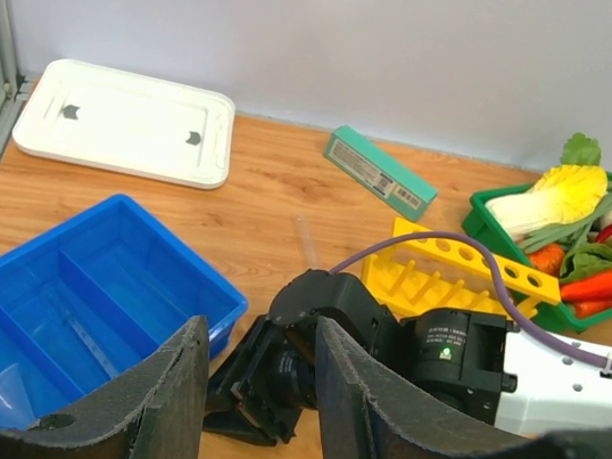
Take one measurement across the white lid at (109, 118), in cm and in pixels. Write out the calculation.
Real size ≈ 29.6 cm
Opposite edges: (28, 102), (230, 142)
Size in the image = √((230 − 28)² + (142 − 102)²) = 206 px
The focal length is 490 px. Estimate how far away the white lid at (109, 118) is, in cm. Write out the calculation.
Depth = focal length × real size / size in the image = 490 × 29.6 / 206 = 70.4 cm
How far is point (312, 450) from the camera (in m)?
0.516
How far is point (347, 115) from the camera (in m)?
0.859
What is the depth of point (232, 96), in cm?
82.4
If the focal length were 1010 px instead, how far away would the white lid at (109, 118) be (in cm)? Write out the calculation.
Depth = focal length × real size / size in the image = 1010 × 29.6 / 206 = 145.1 cm
